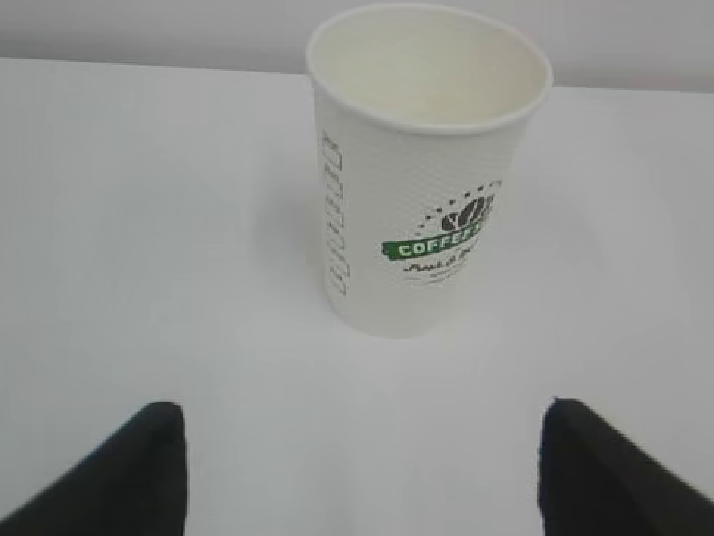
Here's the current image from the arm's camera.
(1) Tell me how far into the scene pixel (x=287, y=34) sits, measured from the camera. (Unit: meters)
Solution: 0.541 m
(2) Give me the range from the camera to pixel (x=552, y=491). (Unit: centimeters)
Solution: 10.9 cm
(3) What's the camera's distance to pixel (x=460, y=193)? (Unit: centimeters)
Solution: 26.2 cm
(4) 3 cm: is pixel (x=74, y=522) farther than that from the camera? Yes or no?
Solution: Yes
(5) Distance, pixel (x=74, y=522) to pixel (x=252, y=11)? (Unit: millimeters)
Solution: 496 mm
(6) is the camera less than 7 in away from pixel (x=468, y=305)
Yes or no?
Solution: No
